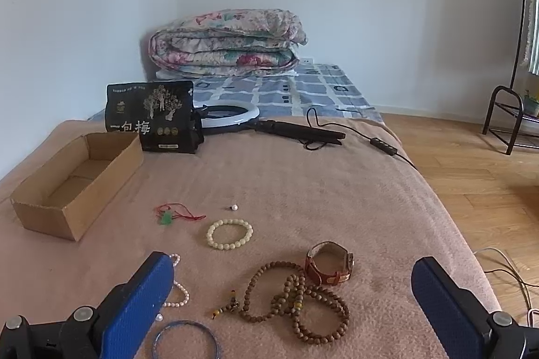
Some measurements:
Q: Any idea how wide the brown watch is?
A: 56 mm
Q: For this image, determine the depth of the cardboard box seen at (58, 201).
A: 398 mm
Q: Let me know the depth of the brown watch.
A: 303 mm
